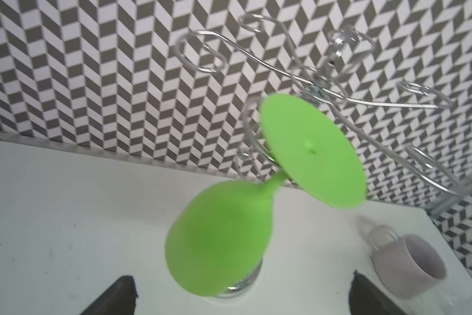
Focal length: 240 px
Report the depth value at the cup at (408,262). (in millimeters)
Approximately 454 mm.
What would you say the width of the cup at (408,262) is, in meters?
It measures about 0.119 m.
